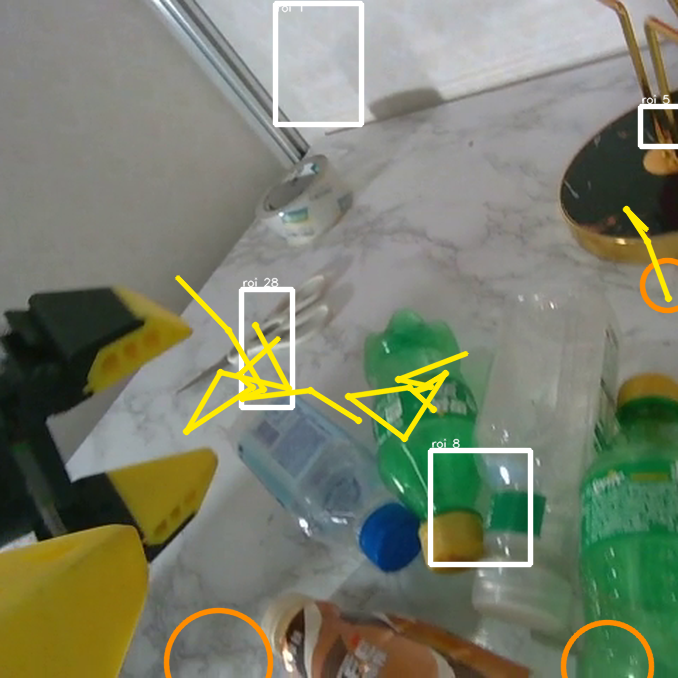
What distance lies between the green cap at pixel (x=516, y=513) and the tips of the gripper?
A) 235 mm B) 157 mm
B
